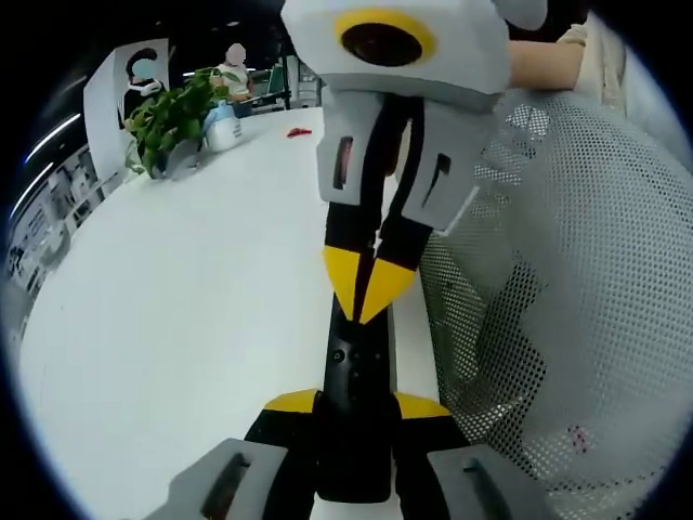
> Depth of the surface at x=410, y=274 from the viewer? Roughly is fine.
12 cm
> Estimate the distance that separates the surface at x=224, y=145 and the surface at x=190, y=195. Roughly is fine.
27 cm
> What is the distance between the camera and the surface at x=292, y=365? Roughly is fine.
14 cm
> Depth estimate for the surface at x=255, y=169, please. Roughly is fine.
36 cm
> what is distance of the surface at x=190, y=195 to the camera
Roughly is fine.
31 cm
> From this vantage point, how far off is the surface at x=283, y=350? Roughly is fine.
14 cm
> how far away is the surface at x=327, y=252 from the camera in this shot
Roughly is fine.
13 cm
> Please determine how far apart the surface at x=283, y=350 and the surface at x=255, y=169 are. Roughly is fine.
36 cm
